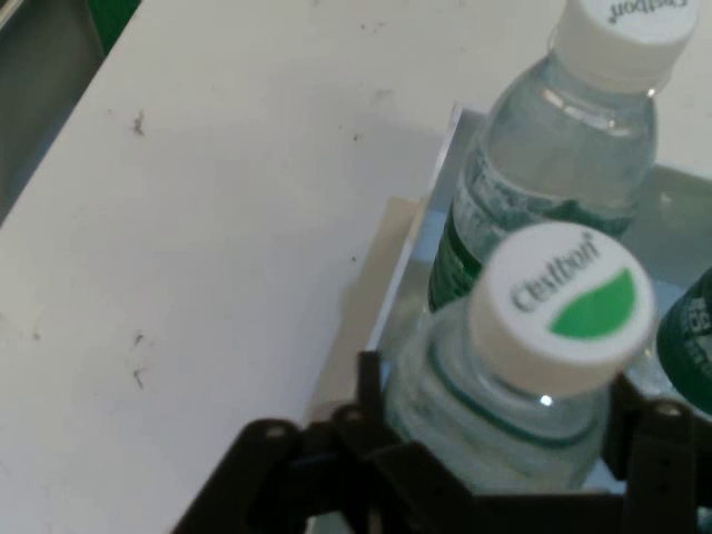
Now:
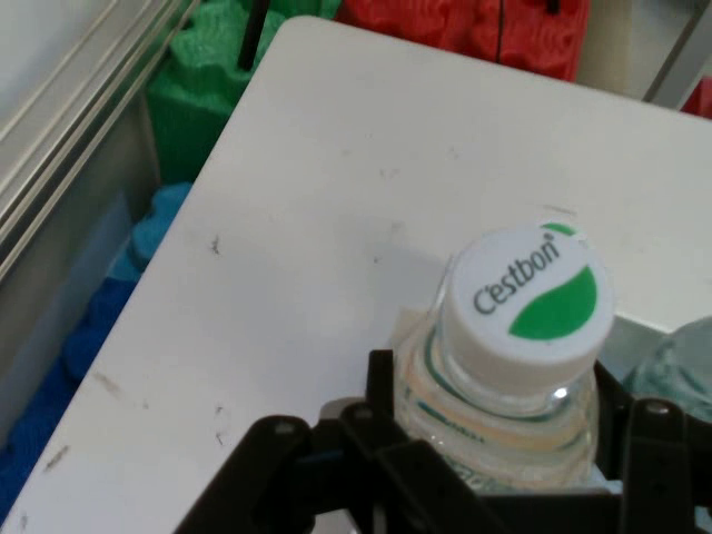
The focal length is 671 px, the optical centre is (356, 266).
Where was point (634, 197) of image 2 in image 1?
[697, 48]
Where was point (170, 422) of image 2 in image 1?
[70, 357]
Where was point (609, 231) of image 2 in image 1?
[666, 91]
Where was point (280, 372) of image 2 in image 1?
[225, 286]
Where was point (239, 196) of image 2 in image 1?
[171, 61]
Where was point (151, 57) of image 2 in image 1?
out of view
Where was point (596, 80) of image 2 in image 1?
out of view
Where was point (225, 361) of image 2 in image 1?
[148, 273]
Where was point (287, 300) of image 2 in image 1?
[235, 193]
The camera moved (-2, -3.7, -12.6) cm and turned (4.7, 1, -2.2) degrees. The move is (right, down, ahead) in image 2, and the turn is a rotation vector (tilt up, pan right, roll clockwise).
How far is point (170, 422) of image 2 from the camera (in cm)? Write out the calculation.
Same point in image 1: (70, 357)
Lens distortion: small
Corrected for the turn = (70, 357) rotated by (-4.7, -1, 2.2) degrees = (47, 403)
Parallax in x = 47 - 170 = -123 px
Pixels from centre = 47 - 356 = -309 px
Depth = (focal length · move right - pixels from centre · move ahead) / parallax = (671 · (-2) - (-309) · (-12.6)) / (-123) = (-1342 - 3893.4) / (-123) = -5235.4 / (-123) = 42.6 cm
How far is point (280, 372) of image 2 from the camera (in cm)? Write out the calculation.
Same point in image 1: (225, 286)
Lens distortion: small
Corrected for the turn = (225, 286) rotated by (-4.7, -1, 2.2) degrees = (210, 336)
Parallax in x = 210 - 280 = -70 px
Pixels from centre = 210 - 356 = -146 px
Depth = (focal length · move right - pixels from centre · move ahead) / parallax = (671 · (-2) - (-146) · (-12.6)) / (-70) = (-1342 - 1839.6) / (-70) = -3181.6 / (-70) = 45.5 cm
